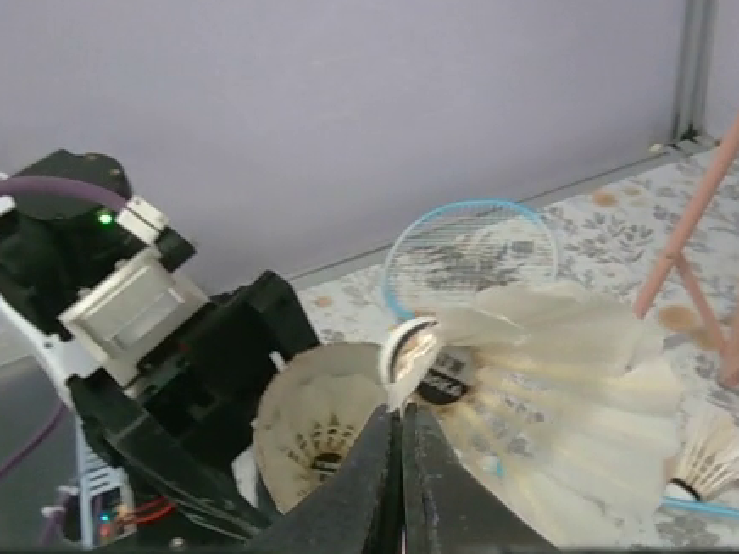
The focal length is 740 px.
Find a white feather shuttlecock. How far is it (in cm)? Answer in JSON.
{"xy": [324, 395], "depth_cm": 25.0}
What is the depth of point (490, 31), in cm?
84.4
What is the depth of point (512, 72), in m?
0.89
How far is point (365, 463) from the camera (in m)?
0.11
